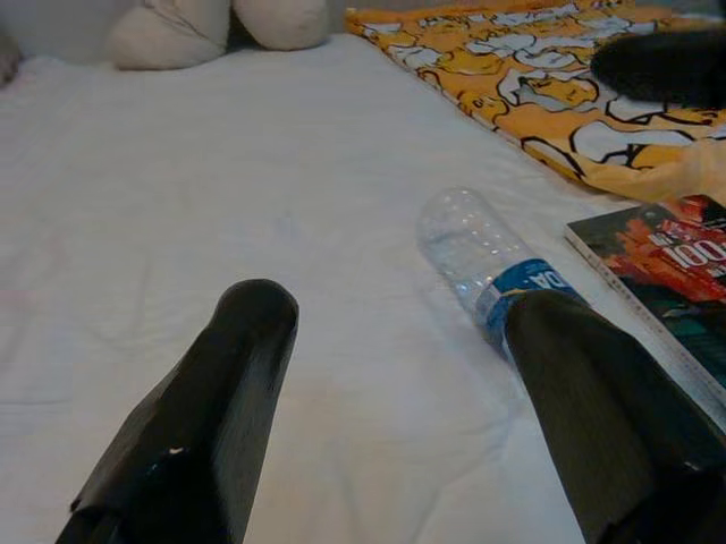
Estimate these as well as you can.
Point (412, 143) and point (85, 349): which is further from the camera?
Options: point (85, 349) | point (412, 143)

point (412, 143)

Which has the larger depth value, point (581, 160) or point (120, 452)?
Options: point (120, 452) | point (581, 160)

point (581, 160)

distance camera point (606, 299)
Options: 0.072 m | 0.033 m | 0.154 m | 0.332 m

0.332 m

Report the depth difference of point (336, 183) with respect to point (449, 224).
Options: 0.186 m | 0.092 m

0.092 m

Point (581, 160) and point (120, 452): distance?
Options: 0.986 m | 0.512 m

0.512 m

